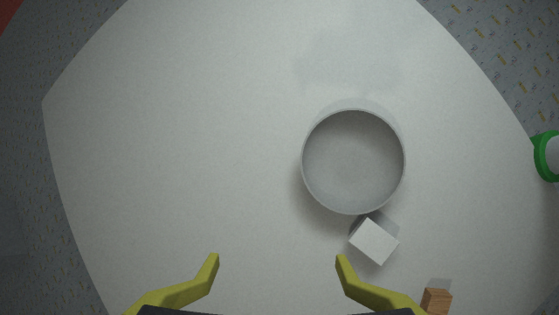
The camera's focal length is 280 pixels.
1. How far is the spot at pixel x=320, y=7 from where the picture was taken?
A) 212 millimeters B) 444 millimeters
B
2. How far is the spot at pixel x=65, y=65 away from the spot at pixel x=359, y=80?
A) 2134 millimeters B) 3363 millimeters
A
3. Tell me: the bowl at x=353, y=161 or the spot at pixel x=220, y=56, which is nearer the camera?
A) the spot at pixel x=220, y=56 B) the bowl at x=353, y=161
B
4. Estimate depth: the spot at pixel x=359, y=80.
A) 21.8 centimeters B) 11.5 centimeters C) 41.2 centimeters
C
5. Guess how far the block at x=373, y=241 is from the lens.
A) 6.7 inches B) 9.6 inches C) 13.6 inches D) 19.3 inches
C
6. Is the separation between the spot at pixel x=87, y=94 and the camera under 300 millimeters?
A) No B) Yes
A
